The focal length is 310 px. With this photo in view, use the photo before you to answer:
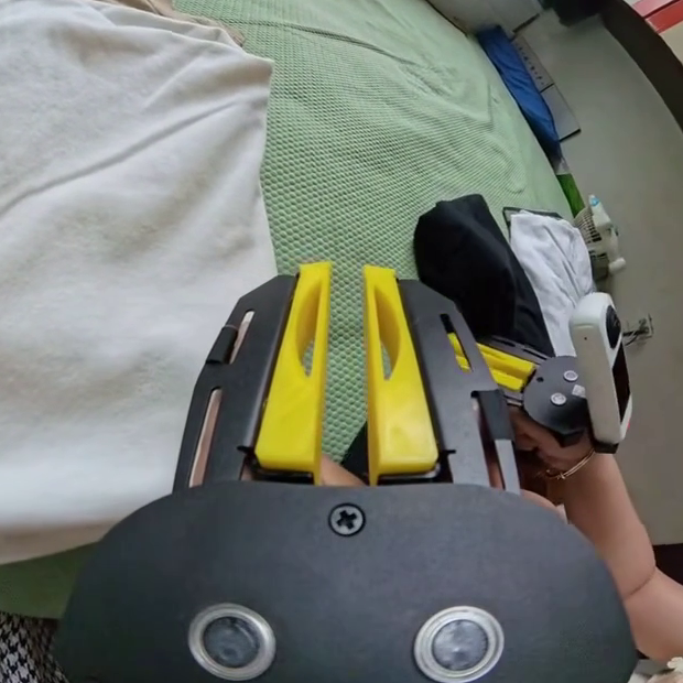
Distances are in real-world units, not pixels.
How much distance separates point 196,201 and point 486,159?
2.112ft

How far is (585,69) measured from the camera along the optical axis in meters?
0.79

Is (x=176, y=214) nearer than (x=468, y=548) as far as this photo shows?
No

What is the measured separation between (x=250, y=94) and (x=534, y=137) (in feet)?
4.40

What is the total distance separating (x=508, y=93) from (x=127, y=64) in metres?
1.46

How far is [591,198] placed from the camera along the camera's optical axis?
32.84 inches

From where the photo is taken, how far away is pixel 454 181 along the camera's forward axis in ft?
1.50

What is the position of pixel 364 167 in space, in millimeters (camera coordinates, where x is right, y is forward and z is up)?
(27, 340, 211)

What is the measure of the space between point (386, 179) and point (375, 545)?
0.40m

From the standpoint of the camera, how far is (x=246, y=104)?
0.17 meters

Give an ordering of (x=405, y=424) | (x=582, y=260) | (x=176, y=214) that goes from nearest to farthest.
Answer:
(x=405, y=424), (x=176, y=214), (x=582, y=260)

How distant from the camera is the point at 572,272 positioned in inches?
19.92

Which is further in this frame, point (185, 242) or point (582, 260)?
point (582, 260)

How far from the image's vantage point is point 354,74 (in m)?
0.36

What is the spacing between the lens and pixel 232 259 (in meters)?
0.16

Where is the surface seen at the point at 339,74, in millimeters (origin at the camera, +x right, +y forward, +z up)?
(-6, 342, 385)

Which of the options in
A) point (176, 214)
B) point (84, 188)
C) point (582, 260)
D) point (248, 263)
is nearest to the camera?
point (84, 188)

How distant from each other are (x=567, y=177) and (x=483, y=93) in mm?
683

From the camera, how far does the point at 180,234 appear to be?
0.464 feet

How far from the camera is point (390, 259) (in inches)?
13.57

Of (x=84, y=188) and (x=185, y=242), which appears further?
(x=185, y=242)

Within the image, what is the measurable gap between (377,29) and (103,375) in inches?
31.46

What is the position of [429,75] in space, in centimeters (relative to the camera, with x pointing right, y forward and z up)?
(20.3, 52.3, 60.5)
